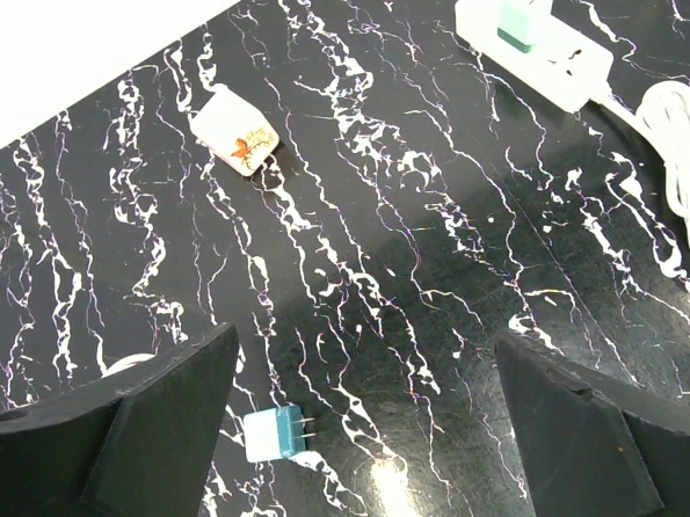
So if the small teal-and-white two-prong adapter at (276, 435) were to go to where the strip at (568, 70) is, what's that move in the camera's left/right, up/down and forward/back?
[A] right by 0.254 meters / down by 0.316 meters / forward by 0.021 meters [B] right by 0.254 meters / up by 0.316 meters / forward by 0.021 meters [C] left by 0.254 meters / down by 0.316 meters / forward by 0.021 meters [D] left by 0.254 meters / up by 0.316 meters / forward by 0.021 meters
[B]
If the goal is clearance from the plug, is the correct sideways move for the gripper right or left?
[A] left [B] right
[A]
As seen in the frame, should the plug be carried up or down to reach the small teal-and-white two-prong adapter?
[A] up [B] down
[B]
